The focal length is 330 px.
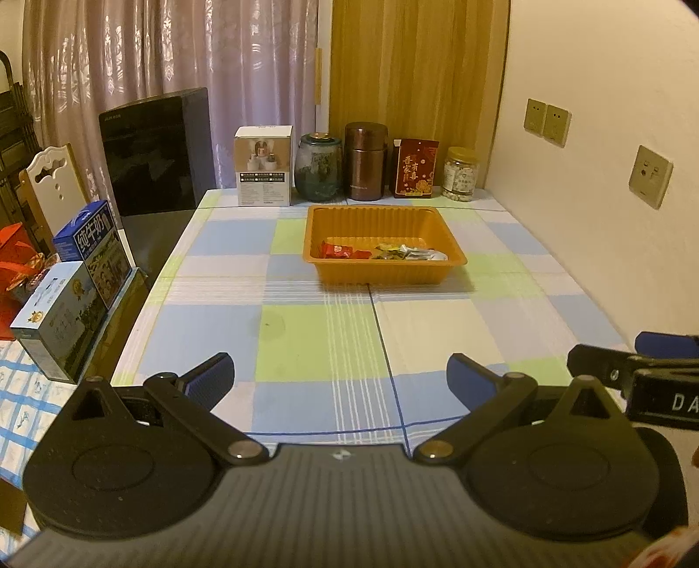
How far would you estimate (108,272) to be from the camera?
0.837 metres

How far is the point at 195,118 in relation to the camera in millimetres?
886

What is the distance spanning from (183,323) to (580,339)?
66.5 cm

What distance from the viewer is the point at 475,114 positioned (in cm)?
81.8

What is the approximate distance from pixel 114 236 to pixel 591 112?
1.344 m

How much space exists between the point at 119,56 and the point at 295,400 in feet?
6.164

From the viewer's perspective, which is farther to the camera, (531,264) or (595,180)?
(531,264)

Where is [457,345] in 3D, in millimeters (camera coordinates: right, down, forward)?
(171, 102, 454)

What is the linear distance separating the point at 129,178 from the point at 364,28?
2.753 feet

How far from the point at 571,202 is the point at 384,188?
49.1 cm

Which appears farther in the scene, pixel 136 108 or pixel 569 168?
pixel 136 108

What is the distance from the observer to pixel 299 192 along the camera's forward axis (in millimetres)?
834

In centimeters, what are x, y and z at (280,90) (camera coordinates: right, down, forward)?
(-30.1, -91.7, 140.7)

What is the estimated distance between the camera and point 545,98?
60.2 cm

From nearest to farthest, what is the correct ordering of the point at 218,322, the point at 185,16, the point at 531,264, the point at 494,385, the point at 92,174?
the point at 494,385 → the point at 218,322 → the point at 531,264 → the point at 185,16 → the point at 92,174

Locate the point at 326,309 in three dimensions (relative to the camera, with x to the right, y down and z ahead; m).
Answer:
(-0.024, 0.052, 0.509)

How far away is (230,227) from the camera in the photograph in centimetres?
70.2

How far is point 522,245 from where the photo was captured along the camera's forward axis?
69.5 centimetres

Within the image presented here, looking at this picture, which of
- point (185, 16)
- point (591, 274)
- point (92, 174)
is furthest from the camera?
point (92, 174)

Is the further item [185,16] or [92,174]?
[92,174]

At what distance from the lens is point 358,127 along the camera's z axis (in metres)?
0.751

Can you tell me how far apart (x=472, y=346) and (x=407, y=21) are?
0.789 metres

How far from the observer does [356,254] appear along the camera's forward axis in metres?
0.552
